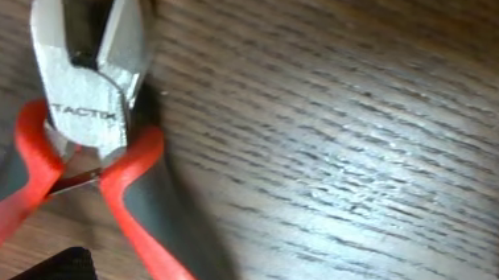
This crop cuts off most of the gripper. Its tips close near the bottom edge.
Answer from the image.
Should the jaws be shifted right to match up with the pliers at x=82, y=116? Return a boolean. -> false
